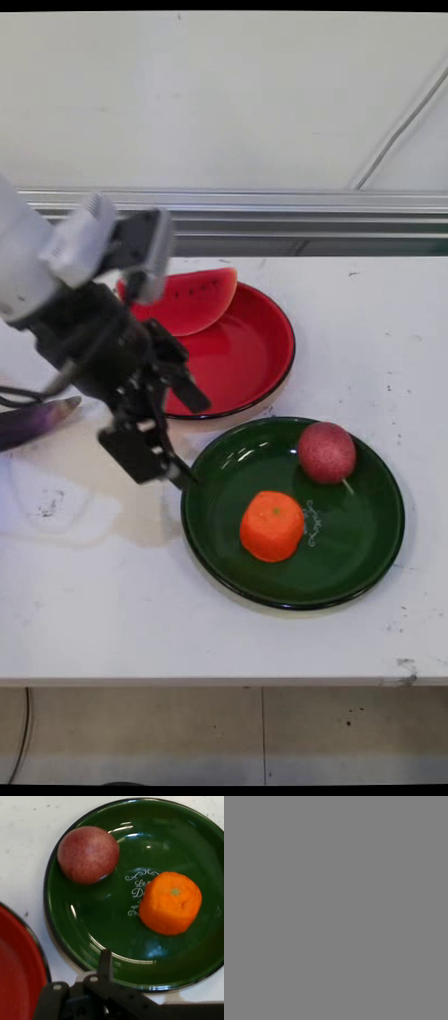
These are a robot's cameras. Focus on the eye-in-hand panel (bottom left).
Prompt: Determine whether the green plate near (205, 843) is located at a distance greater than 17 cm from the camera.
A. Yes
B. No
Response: A

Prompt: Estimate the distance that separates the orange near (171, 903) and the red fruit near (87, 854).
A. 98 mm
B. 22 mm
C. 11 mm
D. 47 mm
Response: A

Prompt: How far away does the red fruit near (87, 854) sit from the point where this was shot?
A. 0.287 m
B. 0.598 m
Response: A

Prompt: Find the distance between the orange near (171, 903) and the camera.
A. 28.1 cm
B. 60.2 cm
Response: A

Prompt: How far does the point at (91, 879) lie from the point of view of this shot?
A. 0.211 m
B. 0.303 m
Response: B

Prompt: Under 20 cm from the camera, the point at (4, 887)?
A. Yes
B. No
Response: B

